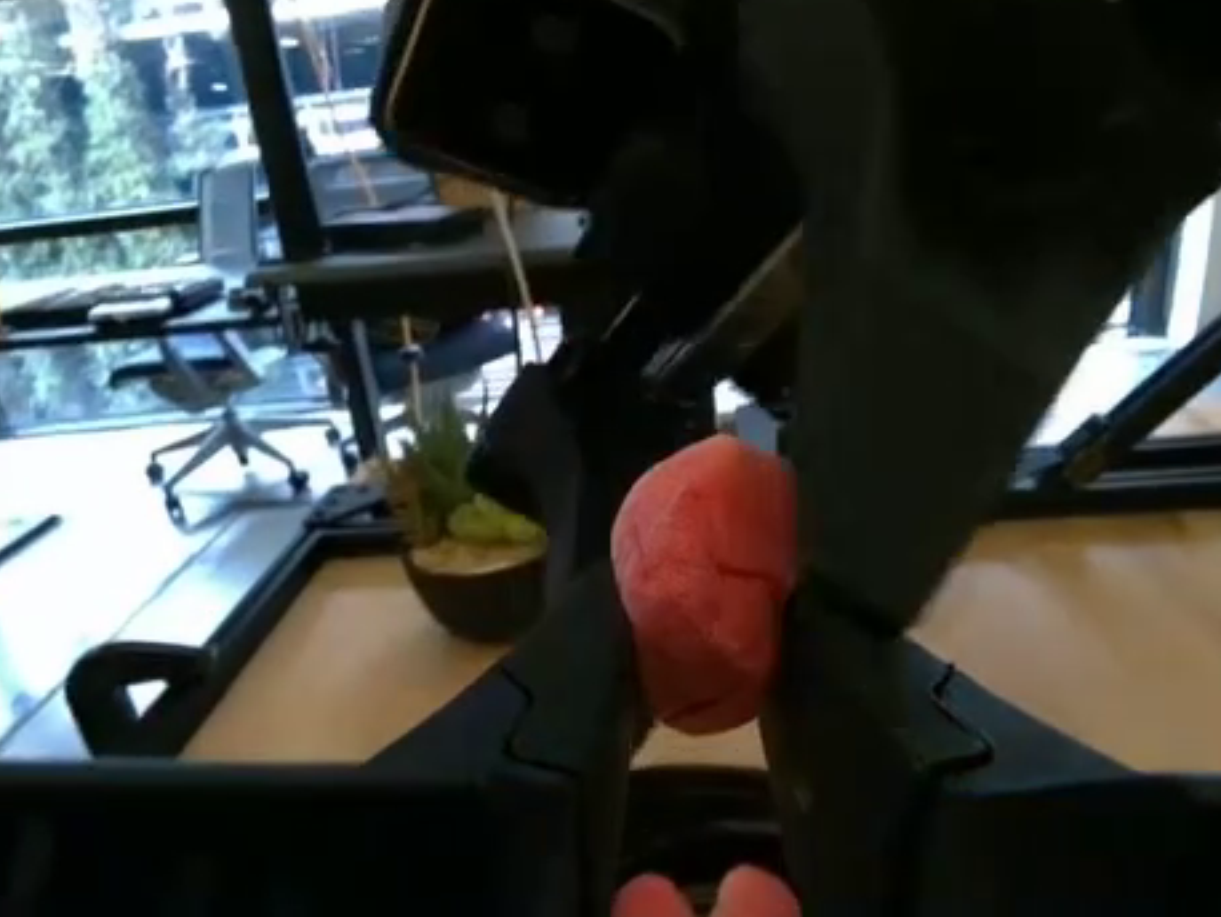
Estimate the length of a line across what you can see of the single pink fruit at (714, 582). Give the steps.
True size ~ 1.9 cm
Endpoints: (617, 585), (799, 580)
Size in the image = sqrt((799 - 617)**2 + (585 - 580)**2) = 182 px
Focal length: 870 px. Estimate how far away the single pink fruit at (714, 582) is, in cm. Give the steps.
Depth = focal length * true size / size in the image = 870 * 1.9 / 182 = 9.1 cm
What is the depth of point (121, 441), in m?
3.17
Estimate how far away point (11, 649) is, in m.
2.07
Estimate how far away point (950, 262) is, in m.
0.09
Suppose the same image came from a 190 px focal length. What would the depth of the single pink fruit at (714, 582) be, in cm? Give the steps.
Depth = focal length * true size / size in the image = 190 * 1.9 / 182 = 2.0 cm
